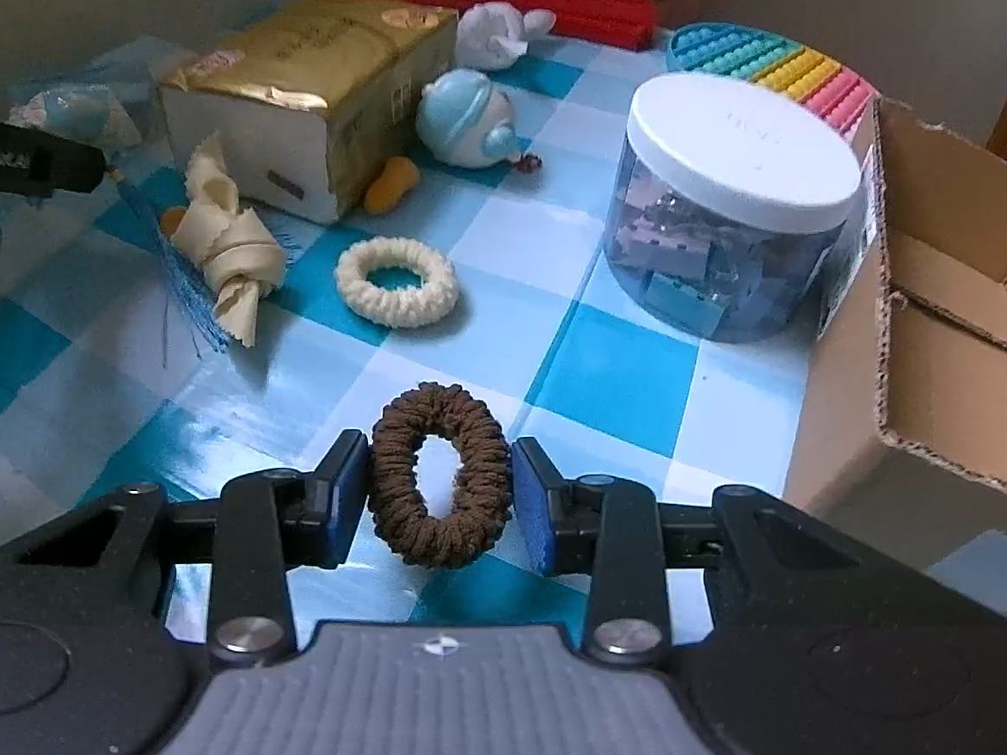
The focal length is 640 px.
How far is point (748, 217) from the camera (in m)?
0.202
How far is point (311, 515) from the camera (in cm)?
9.9
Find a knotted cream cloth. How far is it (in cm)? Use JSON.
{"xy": [221, 236], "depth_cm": 21.7}
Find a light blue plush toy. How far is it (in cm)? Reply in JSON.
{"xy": [464, 120], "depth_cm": 29.1}
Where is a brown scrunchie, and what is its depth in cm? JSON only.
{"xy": [445, 411], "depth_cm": 15.3}
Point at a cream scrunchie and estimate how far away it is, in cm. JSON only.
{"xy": [426, 303], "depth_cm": 23.7}
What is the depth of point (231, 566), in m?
0.071
